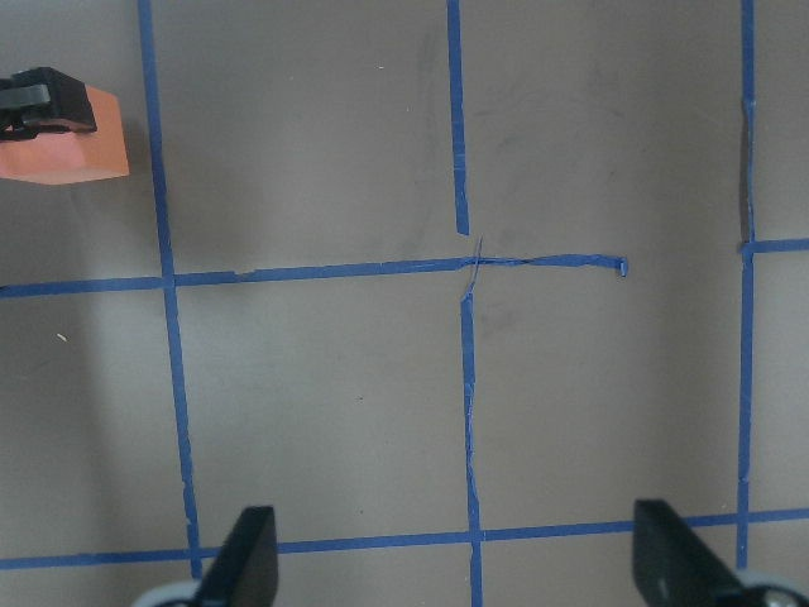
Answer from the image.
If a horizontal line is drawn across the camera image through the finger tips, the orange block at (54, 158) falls above it.
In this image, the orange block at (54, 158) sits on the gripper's left.
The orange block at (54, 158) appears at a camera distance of 40.8 cm.
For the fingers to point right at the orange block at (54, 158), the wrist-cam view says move up.
